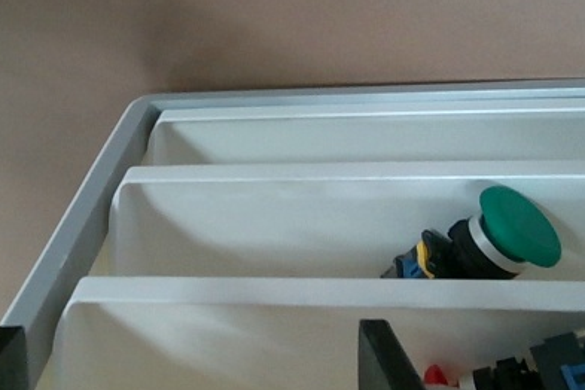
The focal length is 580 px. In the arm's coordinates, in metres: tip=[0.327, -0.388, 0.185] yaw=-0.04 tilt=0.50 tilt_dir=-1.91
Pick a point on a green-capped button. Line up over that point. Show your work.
Green-capped button: at (517, 225)
Where the gripper would land: (265, 49)
Error right in the picture ≈ 0.114 m
Error up in the picture ≈ -0.021 m
Picture right, in the arm's axes = (cos(yaw), sin(yaw)) = (cos(-0.04), sin(-0.04)) = (0.999, -0.040)
Picture up, in the arm's axes = (-sin(yaw), cos(yaw)) = (0.040, 0.999)
Move = error right × picture right + error up × picture up = 0.114 × (0.999, -0.040) + (-0.021) × (0.040, 0.999) = (0.113, -0.026) m
Target = tip + move = (0.327, -0.388) + (0.113, -0.026) = (0.440, -0.414) m
Distance to move = √(0.113² + (-0.026)²) = 0.116 m
Lined up already (within 0.02 m)? 0.116 ≥ 0.02, so no
